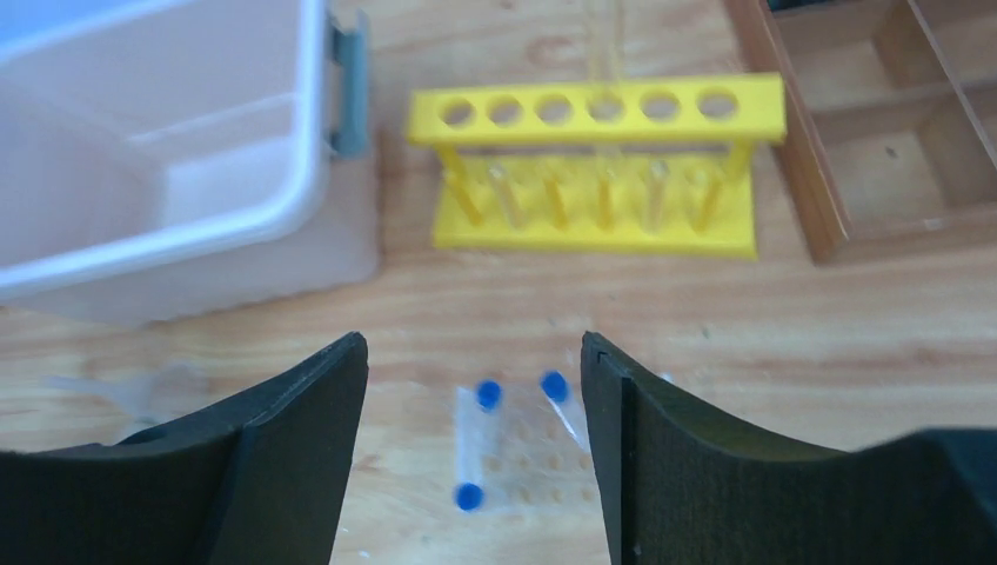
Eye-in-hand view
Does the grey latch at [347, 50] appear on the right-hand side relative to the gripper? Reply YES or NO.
NO
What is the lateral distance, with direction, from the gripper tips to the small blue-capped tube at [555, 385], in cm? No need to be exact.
right by 4 centimetres
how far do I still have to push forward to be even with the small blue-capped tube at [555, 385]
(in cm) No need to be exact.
5 centimetres
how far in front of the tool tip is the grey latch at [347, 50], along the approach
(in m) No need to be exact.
0.24 metres
